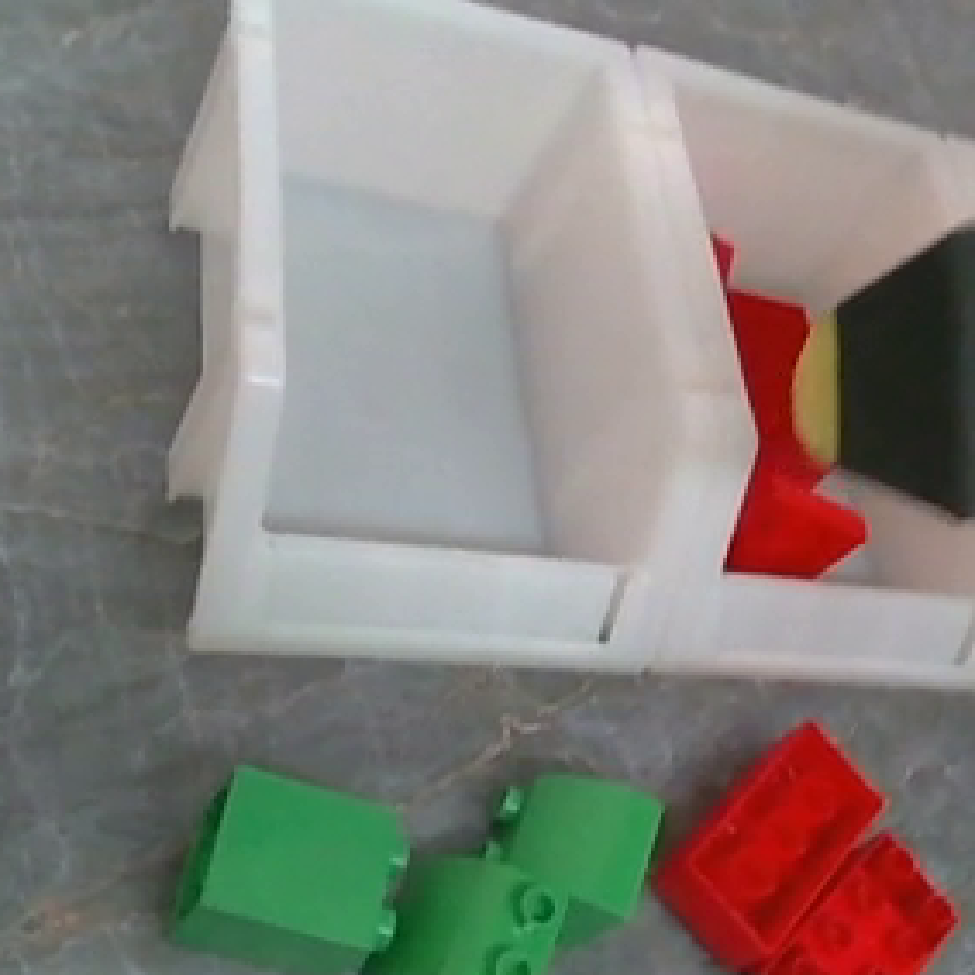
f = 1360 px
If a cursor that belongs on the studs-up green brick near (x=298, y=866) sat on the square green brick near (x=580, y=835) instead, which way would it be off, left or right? Right
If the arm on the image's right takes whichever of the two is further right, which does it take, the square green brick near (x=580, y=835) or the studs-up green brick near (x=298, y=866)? The square green brick
